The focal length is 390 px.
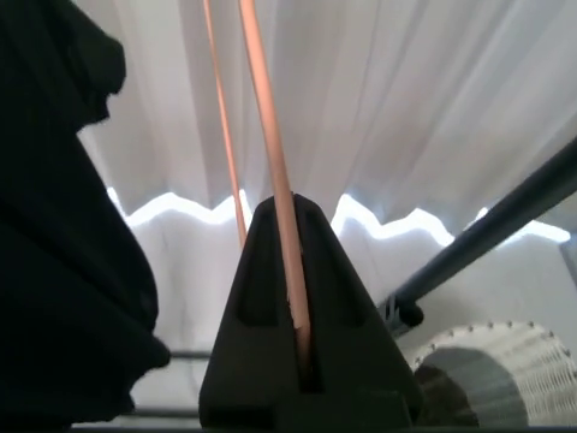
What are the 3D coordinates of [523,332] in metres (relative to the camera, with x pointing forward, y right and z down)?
(0.746, 0.428, 0.212)

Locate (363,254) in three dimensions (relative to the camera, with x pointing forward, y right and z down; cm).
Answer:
(129.0, 24.1, 12.3)

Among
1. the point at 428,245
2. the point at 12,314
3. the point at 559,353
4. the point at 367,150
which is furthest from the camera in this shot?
the point at 428,245

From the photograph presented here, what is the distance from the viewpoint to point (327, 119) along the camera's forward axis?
3.068ft

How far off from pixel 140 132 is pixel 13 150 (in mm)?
629

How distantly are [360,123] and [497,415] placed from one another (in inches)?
28.24

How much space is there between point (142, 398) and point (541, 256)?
1325 millimetres

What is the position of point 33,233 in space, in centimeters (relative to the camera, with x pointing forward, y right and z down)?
(37.1, -25.9, 1.8)

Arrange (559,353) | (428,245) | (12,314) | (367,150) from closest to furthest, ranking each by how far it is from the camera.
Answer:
(12,314) → (559,353) → (367,150) → (428,245)

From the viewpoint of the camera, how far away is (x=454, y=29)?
73.0 cm

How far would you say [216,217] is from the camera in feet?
4.173

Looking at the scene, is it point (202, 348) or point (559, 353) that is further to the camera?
point (202, 348)

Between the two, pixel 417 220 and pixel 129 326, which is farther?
pixel 417 220

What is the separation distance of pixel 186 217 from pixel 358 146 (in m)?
0.593

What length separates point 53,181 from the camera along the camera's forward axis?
39.7cm

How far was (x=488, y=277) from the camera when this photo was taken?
4.376 feet

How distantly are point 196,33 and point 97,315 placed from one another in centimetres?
53.0

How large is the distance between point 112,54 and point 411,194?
3.198 feet

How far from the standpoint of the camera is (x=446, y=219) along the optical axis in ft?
4.401

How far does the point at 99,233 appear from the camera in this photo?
48.9 cm

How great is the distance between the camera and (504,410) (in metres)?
0.860

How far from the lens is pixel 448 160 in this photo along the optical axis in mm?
1081
